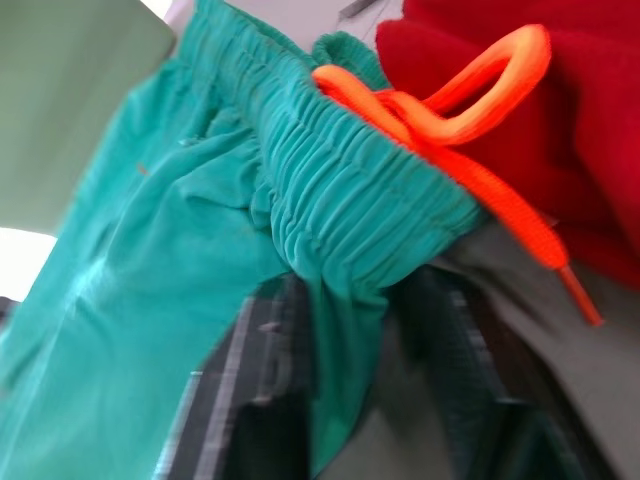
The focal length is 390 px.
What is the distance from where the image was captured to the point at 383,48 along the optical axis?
0.340ft

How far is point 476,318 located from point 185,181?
96 mm

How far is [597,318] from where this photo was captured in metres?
0.079

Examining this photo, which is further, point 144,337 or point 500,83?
point 144,337

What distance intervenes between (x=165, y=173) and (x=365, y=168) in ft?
0.272

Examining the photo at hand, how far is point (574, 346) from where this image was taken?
0.264 ft

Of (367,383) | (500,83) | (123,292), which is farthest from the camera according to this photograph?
(123,292)

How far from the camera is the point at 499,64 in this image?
0.070 metres

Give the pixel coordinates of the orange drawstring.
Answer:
[451, 109]

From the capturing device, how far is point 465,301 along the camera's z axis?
0.071m

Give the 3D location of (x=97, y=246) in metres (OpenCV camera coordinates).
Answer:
(-0.087, 0.003, 0.153)

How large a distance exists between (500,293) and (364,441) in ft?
0.159

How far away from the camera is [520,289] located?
85 millimetres

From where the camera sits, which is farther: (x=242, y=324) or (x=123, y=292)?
(x=123, y=292)

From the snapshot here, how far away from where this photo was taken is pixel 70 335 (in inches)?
5.18

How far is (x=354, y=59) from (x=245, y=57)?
0.034m

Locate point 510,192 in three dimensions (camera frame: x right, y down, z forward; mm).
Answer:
(35, -9, 73)

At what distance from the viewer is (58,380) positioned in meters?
0.130
